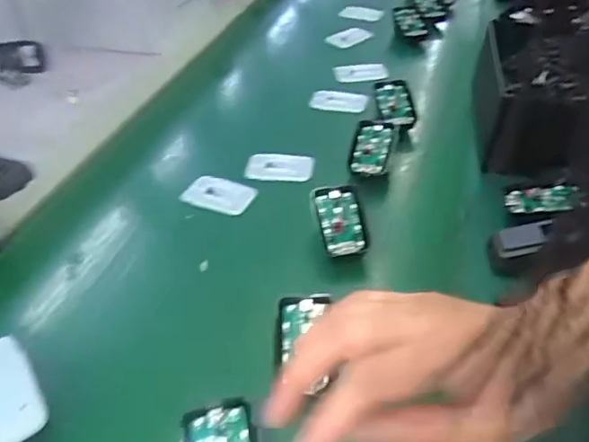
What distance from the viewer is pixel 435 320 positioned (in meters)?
0.224

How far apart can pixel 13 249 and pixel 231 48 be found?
572mm

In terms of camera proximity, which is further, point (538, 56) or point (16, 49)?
point (16, 49)

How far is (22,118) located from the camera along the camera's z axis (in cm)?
64.6

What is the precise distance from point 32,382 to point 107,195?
270 millimetres

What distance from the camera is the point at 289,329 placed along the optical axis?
360 mm

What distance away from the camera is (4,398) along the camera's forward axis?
0.327 meters

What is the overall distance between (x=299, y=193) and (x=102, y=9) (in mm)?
430

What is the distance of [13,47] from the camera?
72.5cm

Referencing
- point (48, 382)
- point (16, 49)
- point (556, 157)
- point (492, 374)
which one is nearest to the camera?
point (492, 374)

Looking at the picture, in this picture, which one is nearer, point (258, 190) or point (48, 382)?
point (48, 382)

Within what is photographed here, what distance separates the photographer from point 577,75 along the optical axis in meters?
0.495

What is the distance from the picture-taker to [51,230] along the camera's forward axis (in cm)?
52.0

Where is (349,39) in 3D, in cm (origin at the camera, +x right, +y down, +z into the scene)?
(8.7, -28.4, 79.7)

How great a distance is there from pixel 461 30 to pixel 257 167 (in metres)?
0.542

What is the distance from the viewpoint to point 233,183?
52.3 cm

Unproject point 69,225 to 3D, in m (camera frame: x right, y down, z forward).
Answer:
(-0.229, 0.005, 0.528)

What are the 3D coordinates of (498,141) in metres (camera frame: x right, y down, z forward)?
(0.202, -0.079, 0.502)

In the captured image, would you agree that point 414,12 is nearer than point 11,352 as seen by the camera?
No

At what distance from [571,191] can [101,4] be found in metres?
0.642

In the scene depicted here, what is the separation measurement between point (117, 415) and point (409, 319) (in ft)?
1.090

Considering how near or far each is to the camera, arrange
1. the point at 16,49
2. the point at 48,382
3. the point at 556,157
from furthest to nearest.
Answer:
the point at 16,49 > the point at 556,157 > the point at 48,382

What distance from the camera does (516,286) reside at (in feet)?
1.355
